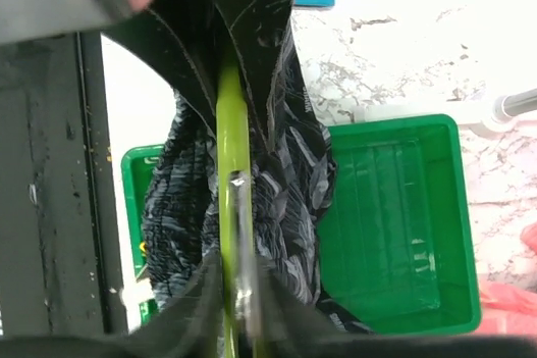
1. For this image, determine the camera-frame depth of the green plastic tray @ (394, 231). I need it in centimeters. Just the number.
49.9
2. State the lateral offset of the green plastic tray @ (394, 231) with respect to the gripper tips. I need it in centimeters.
right 19.2
